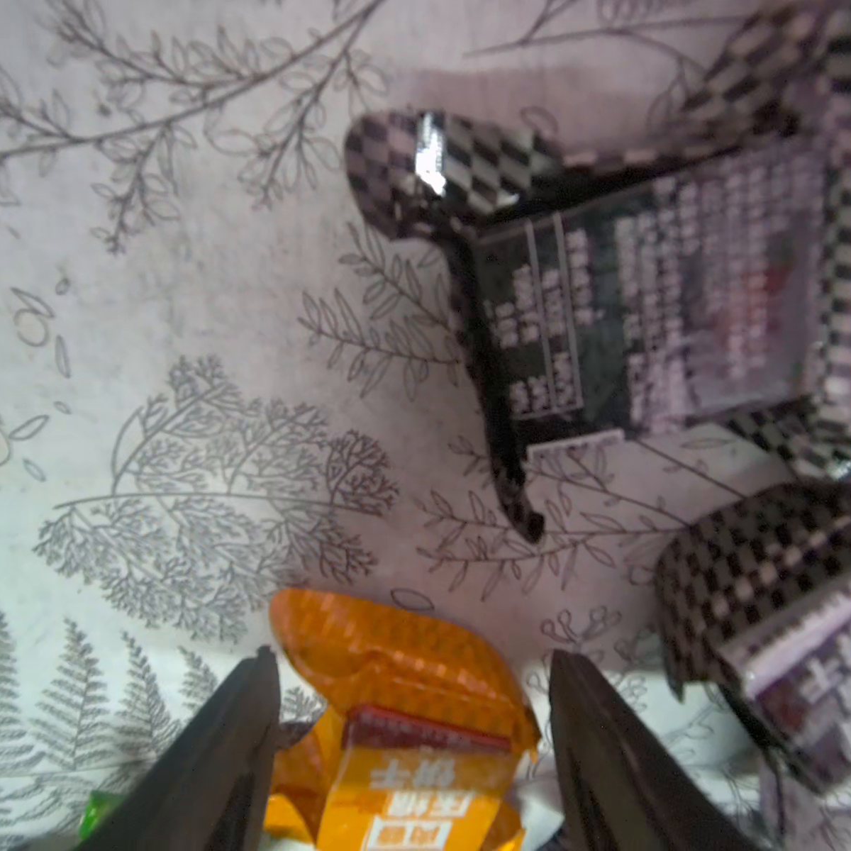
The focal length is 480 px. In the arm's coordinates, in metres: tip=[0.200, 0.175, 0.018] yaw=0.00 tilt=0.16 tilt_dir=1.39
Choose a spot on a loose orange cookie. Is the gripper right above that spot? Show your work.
Loose orange cookie: at (401, 738)
Where the gripper would land: (412, 690)
Offset right in the image: about -0.002 m
Offset up in the image: about 0.001 m
Image right, in the arm's axes = (cos(yaw), sin(yaw)) = (cos(0.00), sin(0.00)) = (1.000, 0.000)
Image up, in the arm's axes = (-sin(yaw), cos(yaw)) = (0.000, 1.000)
Move = offset right * image right + offset up * image up = -0.002 * (1.000, 0.000) + 0.001 * (0.000, 1.000) = (-0.002, 0.001) m
New position = tip + move = (0.200, 0.175) + (-0.002, 0.001) = (0.198, 0.176) m
Distance to move = sqrt((-0.002)^2 + 0.001^2) = 0.002 m
Lined up (within 0.02 m)? 0.002 < 0.02, so yes
